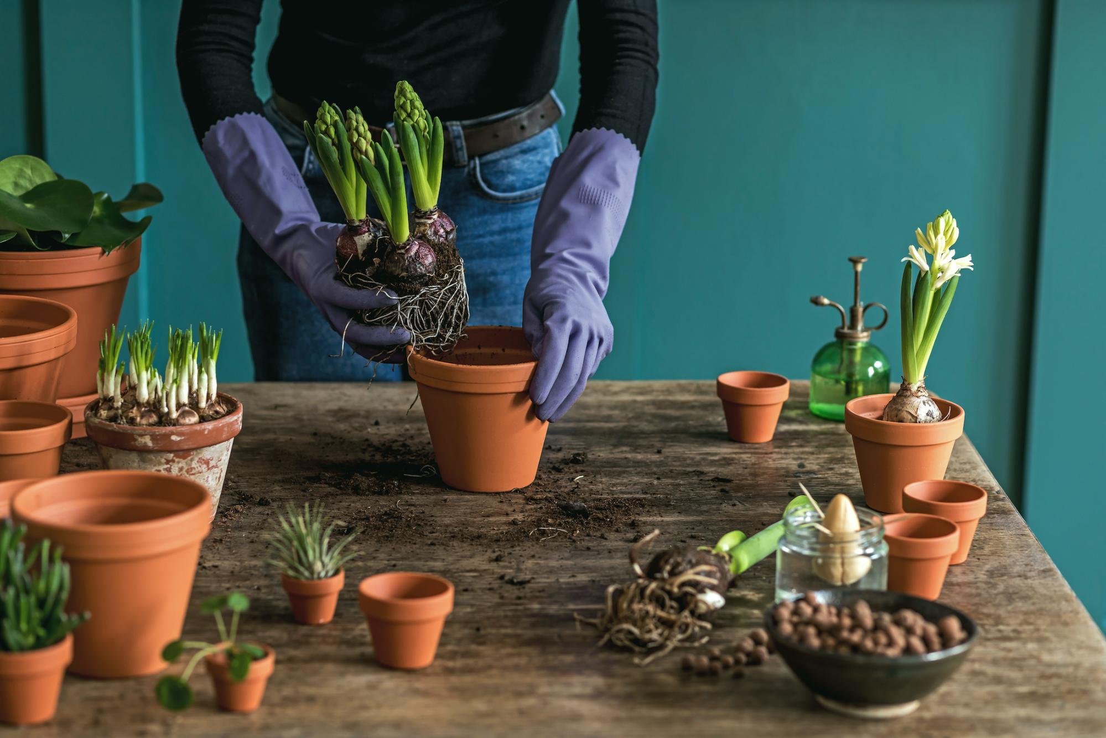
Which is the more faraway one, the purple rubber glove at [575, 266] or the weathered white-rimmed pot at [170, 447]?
purple rubber glove
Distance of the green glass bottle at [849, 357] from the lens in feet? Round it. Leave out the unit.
6
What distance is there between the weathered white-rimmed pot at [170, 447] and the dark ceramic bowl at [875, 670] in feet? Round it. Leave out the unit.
2
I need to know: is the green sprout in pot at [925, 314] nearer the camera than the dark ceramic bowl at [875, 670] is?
no
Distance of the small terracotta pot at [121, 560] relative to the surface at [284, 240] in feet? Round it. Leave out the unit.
2
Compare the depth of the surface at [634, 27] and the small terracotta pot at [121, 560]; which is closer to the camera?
small terracotta pot at [121, 560]
